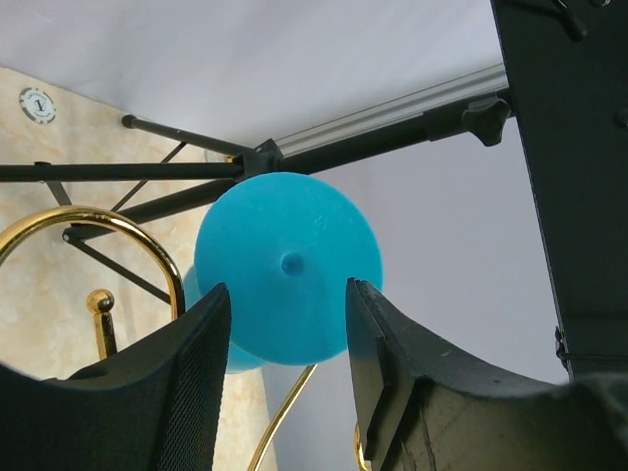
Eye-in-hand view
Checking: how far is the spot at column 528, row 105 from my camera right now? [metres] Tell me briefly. Roughly 0.242m from the viewpoint.
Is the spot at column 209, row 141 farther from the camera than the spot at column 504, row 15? Yes
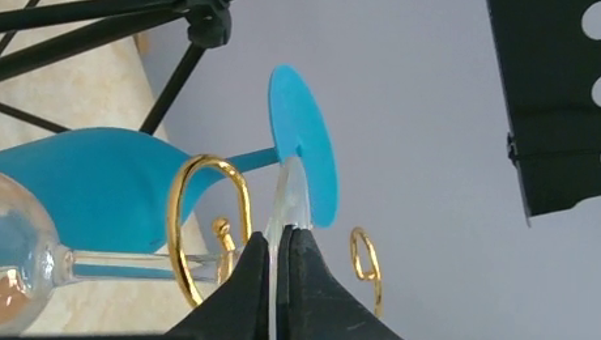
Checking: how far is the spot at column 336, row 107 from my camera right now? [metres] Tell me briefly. Roughly 0.846m from the viewpoint.
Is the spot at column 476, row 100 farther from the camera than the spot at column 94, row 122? Yes
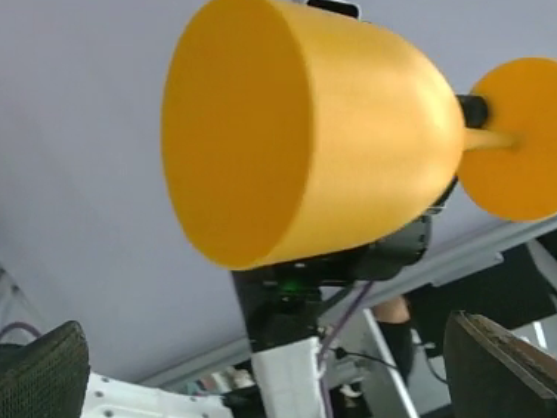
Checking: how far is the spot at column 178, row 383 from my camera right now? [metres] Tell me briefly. Roughly 0.926m from the viewpoint.
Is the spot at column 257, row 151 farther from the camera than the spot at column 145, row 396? No
